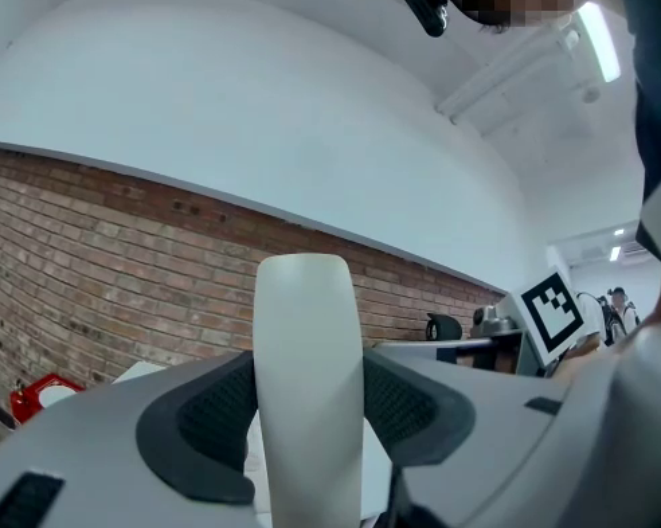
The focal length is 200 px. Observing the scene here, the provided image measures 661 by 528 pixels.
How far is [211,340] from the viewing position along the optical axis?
2.175ft

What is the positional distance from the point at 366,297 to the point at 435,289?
54.7 cm

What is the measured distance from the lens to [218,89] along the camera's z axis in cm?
61.9

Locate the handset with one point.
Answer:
(304,448)

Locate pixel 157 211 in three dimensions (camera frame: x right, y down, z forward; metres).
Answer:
(-0.672, -0.202, 0.611)

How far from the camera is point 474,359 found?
15.2cm

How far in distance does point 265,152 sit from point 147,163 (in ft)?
1.459

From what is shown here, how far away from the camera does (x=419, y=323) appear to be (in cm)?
113.9

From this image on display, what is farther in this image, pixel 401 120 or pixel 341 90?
pixel 401 120

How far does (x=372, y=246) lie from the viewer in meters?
0.944

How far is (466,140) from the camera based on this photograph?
1.511 m

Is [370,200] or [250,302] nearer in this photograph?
[250,302]

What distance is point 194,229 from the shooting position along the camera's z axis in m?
0.675

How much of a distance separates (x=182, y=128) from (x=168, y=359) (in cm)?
88.6

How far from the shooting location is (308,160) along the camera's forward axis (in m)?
0.772

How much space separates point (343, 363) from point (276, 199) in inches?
27.15

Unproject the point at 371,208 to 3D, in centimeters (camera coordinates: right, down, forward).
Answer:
(18.6, -24.5, 88.7)

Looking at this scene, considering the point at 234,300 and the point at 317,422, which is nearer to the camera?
the point at 317,422
